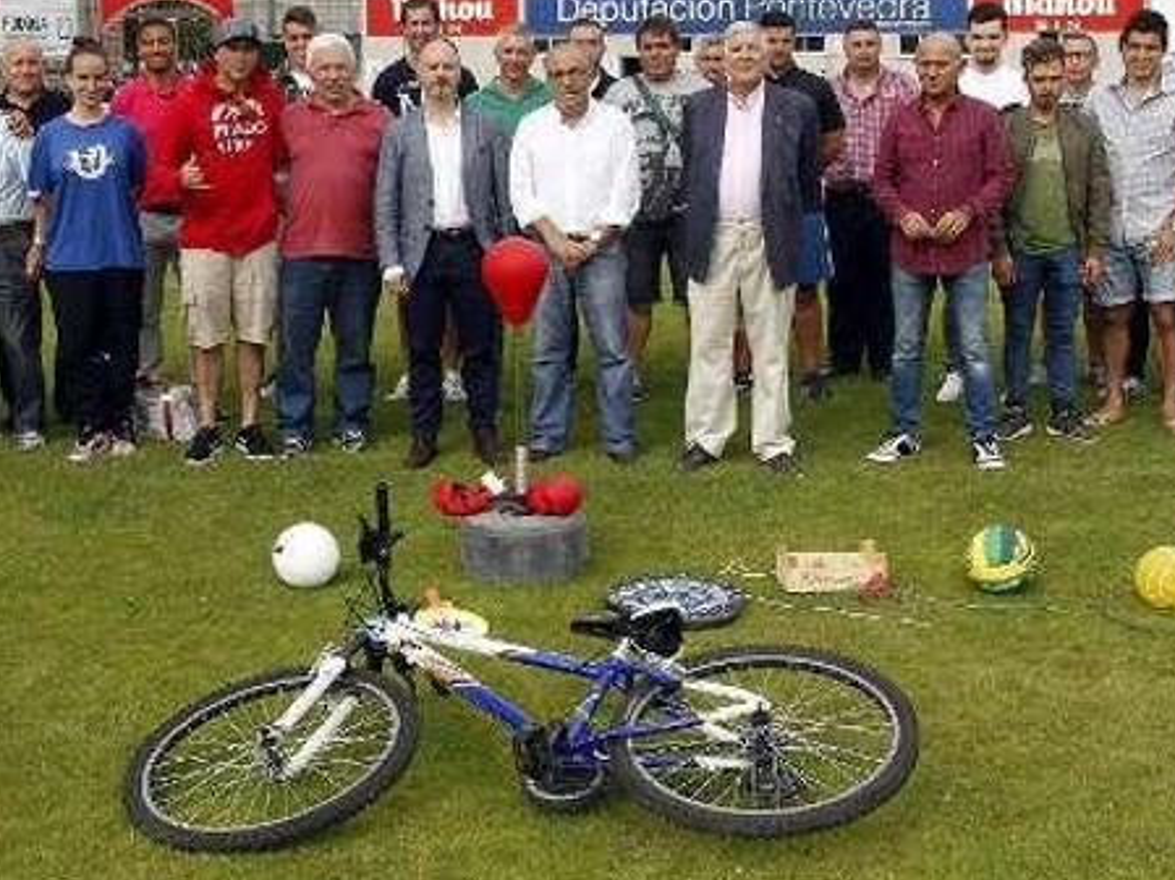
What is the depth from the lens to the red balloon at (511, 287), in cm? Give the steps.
Edges: (515, 235), (515, 327)
True size across the line of sight ≈ 36.5 cm
Size in the image = 327 − 235 = 92 px
Focal length ≈ 1730 px
Distance = focal length × true size ÷ size in the image = 1730 × 36.5 ÷ 92 = 686.4 cm
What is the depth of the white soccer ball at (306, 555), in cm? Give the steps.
Edges: (270, 554), (342, 554)
True size across the line of sight ≈ 26.1 cm
Size in the image = 342 − 270 = 72 px
Distance = focal length × true size ÷ size in the image = 1730 × 26.1 ÷ 72 = 627.1 cm
